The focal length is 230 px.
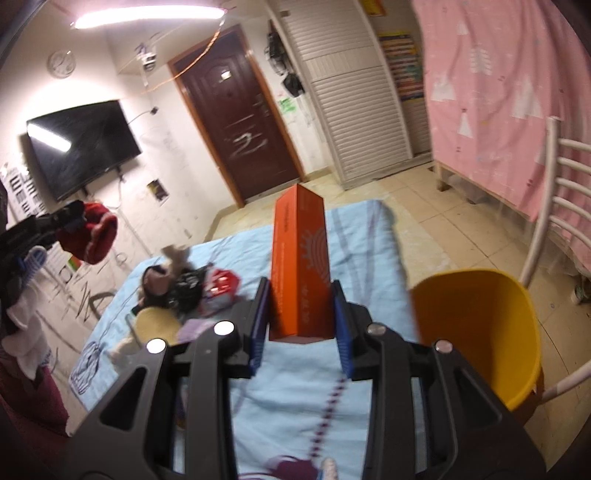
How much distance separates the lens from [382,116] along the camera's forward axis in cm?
171.5

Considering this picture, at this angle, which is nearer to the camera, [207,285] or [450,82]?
[207,285]

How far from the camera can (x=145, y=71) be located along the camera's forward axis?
1.243m

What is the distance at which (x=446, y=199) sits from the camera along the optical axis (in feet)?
4.615

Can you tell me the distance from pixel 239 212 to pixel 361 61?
2094 millimetres

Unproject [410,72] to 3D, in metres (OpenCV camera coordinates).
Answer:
(1.019, -1.478, 1.519)

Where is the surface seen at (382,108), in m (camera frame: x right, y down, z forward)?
(0.724, -1.089, 1.677)

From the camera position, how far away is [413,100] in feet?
5.464

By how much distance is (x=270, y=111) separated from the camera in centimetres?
221.5

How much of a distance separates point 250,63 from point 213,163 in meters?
1.225

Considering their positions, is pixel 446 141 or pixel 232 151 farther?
pixel 232 151

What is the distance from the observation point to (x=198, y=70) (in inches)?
73.57

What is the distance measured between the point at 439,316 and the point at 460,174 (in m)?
1.236

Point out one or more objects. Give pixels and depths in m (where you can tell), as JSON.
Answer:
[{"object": "black television", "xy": [81, 144]}, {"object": "bench", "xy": [303, 388], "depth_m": 0.145}, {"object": "yellow bucket", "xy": [491, 332]}, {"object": "upright orange box", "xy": [299, 266], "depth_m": 0.107}, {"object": "white metal chair", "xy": [547, 198]}]

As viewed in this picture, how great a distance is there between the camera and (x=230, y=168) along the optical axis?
8.260 ft

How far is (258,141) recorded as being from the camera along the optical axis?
7.816 ft

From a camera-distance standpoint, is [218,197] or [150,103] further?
[218,197]

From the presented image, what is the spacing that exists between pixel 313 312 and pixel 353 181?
6.742ft
